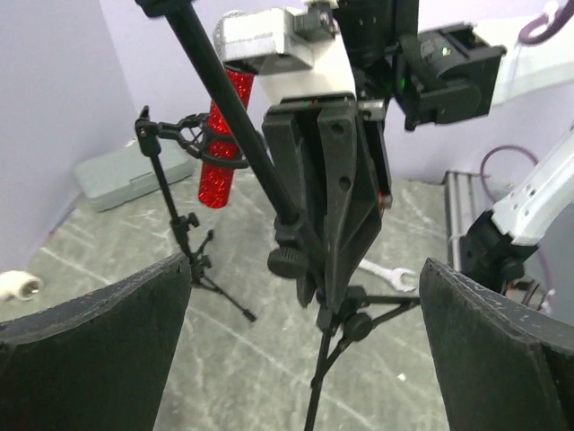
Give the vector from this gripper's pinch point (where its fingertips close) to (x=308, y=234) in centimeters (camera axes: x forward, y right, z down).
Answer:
(6.7, 0.5, -0.8)

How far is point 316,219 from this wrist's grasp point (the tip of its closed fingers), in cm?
10.8

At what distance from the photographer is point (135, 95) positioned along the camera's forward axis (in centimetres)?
88.6

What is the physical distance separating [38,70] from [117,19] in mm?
191

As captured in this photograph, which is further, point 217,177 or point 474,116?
point 217,177

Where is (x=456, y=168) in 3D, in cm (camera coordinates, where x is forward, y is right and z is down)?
(81.4, 37.1, -10.3)

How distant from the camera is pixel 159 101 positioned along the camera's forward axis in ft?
2.892

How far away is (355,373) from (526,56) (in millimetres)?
436

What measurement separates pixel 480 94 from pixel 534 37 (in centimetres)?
6.5

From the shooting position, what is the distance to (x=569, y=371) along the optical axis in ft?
0.182

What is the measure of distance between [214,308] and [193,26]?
20.77 inches

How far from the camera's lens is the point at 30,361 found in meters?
0.070

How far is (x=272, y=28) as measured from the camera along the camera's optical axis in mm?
197

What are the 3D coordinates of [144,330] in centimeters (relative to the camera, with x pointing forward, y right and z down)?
(11.3, -4.0, 3.3)

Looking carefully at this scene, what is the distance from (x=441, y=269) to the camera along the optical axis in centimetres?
12.1

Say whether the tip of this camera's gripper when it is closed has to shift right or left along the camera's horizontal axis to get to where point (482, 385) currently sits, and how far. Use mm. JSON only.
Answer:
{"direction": "right", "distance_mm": 39}

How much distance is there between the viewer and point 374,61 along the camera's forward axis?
0.936 feet

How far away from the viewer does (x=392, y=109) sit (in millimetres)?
751

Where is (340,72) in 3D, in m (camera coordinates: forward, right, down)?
(0.230, 0.032, -0.086)

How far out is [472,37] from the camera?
0.310 m

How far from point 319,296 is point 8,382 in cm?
20.2

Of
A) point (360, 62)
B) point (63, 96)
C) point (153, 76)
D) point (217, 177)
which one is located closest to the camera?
point (360, 62)

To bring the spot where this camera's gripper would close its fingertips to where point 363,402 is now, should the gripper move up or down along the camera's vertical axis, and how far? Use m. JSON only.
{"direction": "down", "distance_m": 0.232}

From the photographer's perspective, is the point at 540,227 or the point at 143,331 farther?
the point at 540,227

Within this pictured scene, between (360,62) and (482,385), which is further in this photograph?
(360,62)

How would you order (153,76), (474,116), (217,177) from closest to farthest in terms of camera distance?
1. (474,116)
2. (217,177)
3. (153,76)

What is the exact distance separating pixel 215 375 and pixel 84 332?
500 mm
